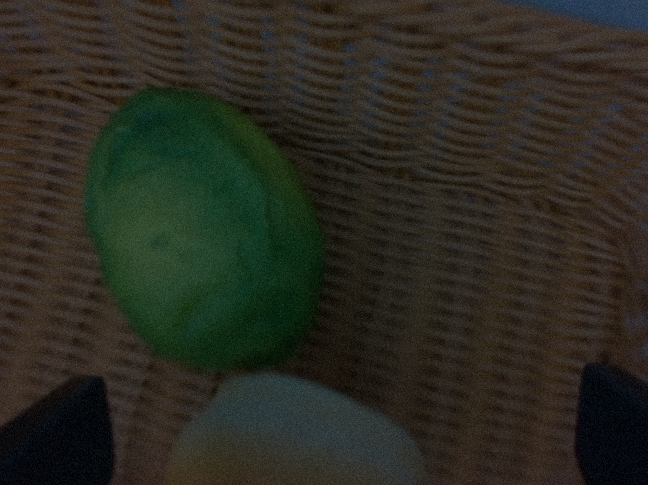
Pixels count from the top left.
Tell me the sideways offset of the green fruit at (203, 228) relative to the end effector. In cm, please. left: 3.4
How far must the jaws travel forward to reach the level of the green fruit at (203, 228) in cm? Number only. 5.9
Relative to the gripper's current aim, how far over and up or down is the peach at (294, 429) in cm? left: 1.0 / down: 3.0
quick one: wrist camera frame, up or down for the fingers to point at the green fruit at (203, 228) up
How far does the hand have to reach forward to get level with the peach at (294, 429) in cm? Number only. 2.7
